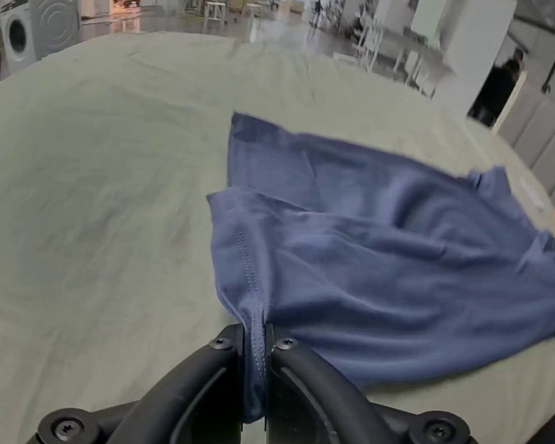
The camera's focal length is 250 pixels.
Prompt: Give me the depth of the spot at 447,47. (in centimetres) No need to be exact. Digits only.
Response: 248

Prompt: What's the as-the-crow-flies distance from the spot at 92,169 to the spot at 224,144, in centimetres? No need to be exact. Digits only.
Response: 16

Prompt: Could you work out the distance between the spot at 195,256 and the spot at 265,72, in centimetres? No need to be exact. Digits only.
Response: 51

Prompt: How far is the spot at 188,142 from where the picture was taken, in centimetres? No need to be exact. Digits only.
Response: 29

Prompt: please estimate depth for the spot at 265,72
(in centimetres) No need to be exact. Digits only.
Response: 53

Prompt: Check whether the distance from the camera to the spot at 195,256 is below 37 cm. Answer yes or no.
Response: Yes

Prompt: Of the two, the spot at 92,169 and the spot at 195,26, which is closest to the camera?
Response: spot at 92,169

